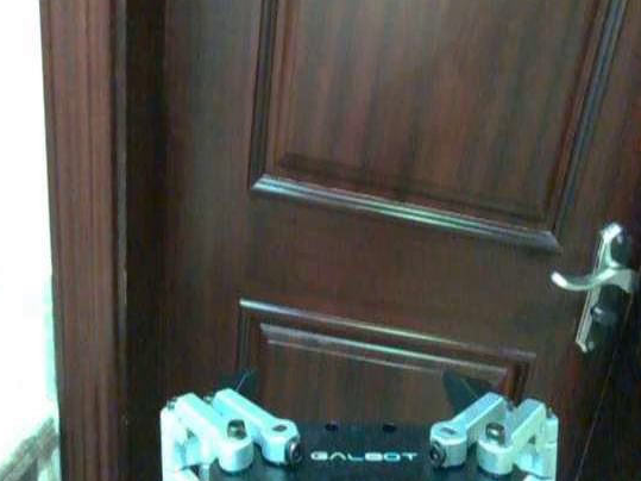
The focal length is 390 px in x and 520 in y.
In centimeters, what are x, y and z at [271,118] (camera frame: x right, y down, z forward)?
(-6.4, -12.0, 51.2)

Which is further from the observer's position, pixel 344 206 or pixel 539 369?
pixel 539 369

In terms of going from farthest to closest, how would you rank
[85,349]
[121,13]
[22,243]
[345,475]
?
[22,243] > [85,349] > [121,13] > [345,475]

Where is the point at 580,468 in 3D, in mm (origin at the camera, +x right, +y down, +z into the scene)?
(415, 272, 594)

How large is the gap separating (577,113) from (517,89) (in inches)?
3.37

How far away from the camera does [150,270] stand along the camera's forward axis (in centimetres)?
51.8

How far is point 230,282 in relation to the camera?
22.26 inches

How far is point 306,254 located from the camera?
1.820 ft

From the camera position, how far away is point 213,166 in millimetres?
527

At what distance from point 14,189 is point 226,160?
255 millimetres

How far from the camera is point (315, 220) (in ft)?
1.78

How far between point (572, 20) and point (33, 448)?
0.75 m

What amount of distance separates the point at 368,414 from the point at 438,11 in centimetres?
44.7

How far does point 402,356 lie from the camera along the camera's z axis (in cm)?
58.9

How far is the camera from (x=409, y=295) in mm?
567

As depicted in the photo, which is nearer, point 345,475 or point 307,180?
point 345,475

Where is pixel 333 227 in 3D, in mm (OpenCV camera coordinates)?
(18, -13, 546)

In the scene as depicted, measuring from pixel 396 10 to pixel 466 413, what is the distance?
16.70 inches

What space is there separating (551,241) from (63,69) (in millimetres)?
617

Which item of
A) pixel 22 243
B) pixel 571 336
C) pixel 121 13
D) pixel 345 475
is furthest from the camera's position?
pixel 571 336

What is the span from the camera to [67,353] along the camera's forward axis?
0.45 meters

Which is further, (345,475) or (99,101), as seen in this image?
(99,101)

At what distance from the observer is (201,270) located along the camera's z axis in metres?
0.56
